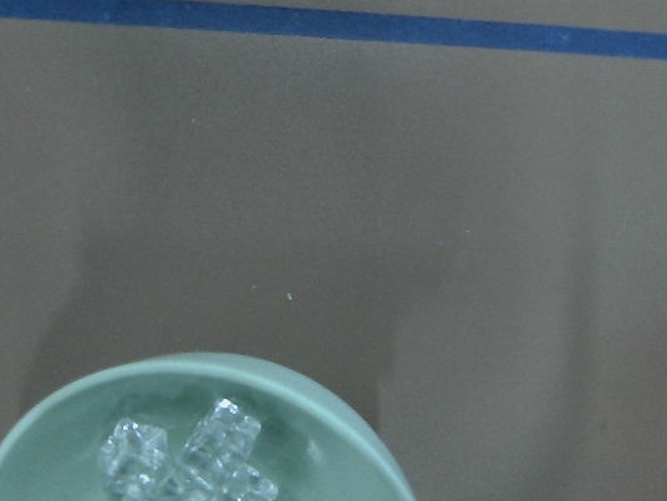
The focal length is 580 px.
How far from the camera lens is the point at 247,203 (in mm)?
215

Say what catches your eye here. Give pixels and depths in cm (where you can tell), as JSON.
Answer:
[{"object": "bowl", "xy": [199, 364]}, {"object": "ice", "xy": [187, 485], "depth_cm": 19.8}]

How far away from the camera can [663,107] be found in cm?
22.8

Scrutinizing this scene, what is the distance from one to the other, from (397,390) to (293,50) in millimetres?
135

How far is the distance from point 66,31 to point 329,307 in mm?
138

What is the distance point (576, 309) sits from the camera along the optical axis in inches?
9.01

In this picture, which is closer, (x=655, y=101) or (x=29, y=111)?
(x=29, y=111)

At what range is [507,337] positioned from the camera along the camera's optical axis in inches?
8.93

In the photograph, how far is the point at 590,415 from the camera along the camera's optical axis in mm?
232

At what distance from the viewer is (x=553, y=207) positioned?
0.226 m

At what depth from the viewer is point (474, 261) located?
0.735 feet

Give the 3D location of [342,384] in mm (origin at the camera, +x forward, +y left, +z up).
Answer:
(222, -4, -52)

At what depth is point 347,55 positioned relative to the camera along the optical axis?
21.5 cm

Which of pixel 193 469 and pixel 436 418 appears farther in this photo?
pixel 436 418

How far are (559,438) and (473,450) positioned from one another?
0.036 meters

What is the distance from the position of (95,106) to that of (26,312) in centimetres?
7.9

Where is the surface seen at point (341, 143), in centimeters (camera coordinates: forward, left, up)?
(21.7, -0.3, 4.0)
